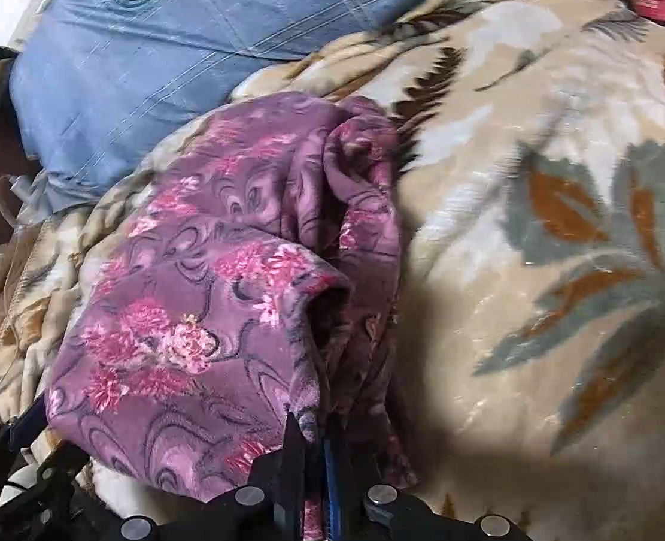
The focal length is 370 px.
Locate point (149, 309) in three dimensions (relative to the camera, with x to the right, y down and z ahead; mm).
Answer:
(-82, 16, 152)

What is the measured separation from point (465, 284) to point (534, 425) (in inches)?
2.62

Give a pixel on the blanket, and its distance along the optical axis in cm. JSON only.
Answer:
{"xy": [571, 217], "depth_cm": 13.9}

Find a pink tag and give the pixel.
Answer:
(652,1)

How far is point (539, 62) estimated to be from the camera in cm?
17.0

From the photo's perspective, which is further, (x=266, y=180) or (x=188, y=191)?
(x=188, y=191)

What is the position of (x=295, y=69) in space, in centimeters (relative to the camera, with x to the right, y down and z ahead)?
(-3.9, -23.9, 38.9)

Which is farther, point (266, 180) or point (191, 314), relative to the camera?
point (266, 180)

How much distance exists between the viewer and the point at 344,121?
20.3cm

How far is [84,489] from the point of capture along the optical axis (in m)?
0.27

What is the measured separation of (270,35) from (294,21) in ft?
0.12

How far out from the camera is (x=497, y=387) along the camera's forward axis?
0.426 feet

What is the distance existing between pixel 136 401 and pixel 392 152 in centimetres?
18.6

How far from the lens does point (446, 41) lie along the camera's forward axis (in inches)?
11.69

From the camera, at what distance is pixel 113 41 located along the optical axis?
0.43 m

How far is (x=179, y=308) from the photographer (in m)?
0.15

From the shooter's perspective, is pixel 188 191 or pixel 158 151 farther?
pixel 158 151

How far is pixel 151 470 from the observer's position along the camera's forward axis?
116mm

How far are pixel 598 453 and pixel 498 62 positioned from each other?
0.25 m
